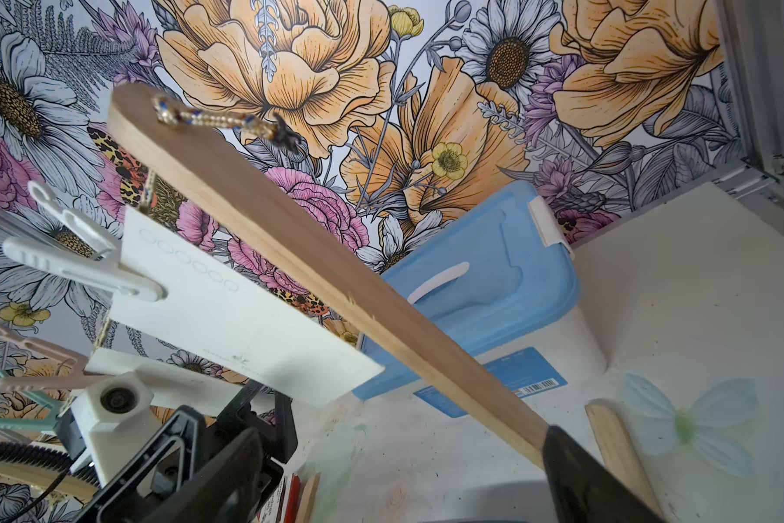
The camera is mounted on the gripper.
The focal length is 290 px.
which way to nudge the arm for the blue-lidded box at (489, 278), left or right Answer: Right
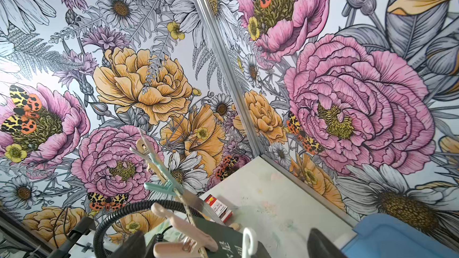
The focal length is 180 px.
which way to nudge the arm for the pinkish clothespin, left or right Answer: Left
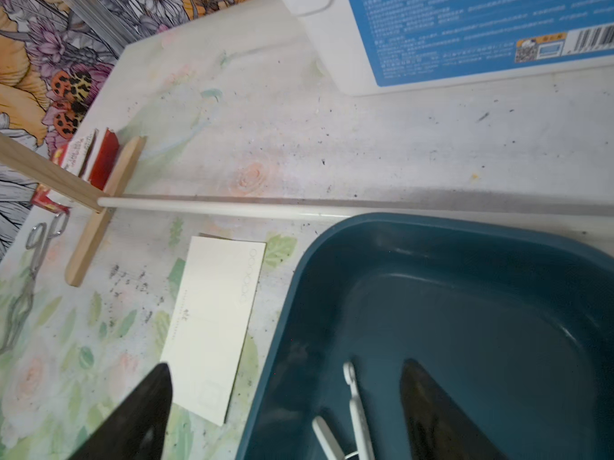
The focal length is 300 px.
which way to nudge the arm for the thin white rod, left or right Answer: Right
